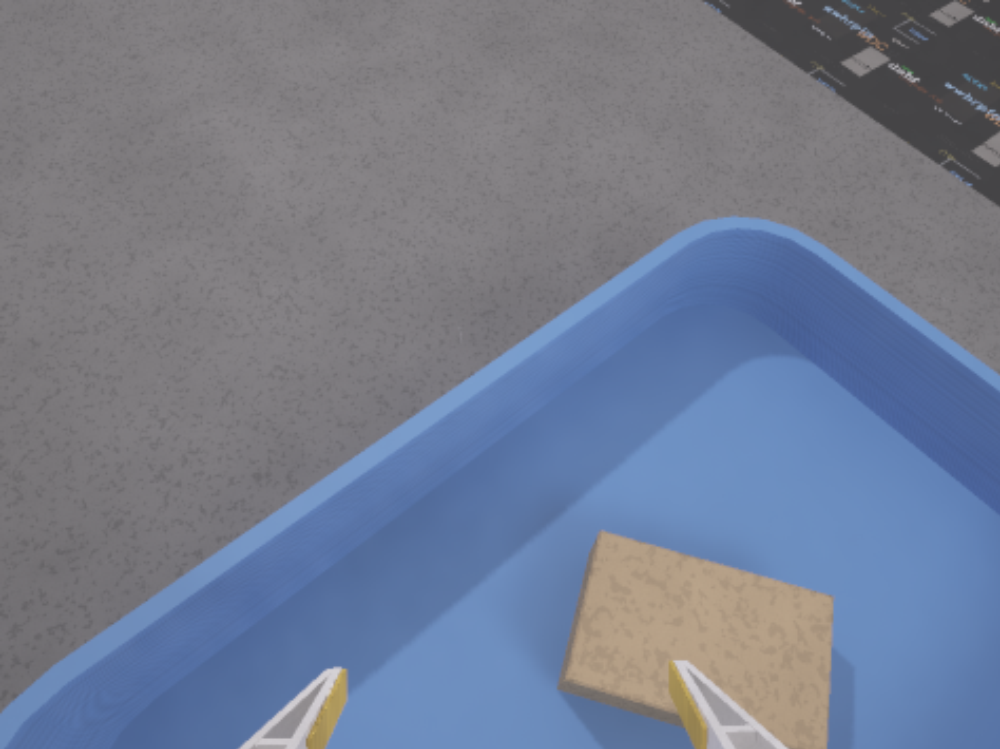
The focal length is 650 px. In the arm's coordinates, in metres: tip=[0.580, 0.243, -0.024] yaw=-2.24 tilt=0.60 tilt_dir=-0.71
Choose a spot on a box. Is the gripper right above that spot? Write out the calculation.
Box: at (703, 627)
Where the gripper would land, going straight down: (505, 700)
Error right in the picture ≈ 0.058 m
Error up in the picture ≈ 0.017 m
Picture right, in the arm's axes = (cos(yaw), sin(yaw)) = (cos(-2.24), sin(-2.24)) = (-0.620, -0.784)
Picture up, in the arm's axes = (-sin(yaw), cos(yaw)) = (0.784, -0.620)
Move = error right × picture right + error up × picture up = 0.058 × (-0.620, -0.784) + 0.017 × (0.784, -0.620) = (-0.023, -0.056) m
Goal = tip + move = (0.580, 0.243) + (-0.023, -0.056) = (0.557, 0.187) m
Distance to move = √((-0.023)² + (-0.056)²) = 0.061 m
Lined up (within 0.02 m)? 0.061 ≥ 0.02, so no
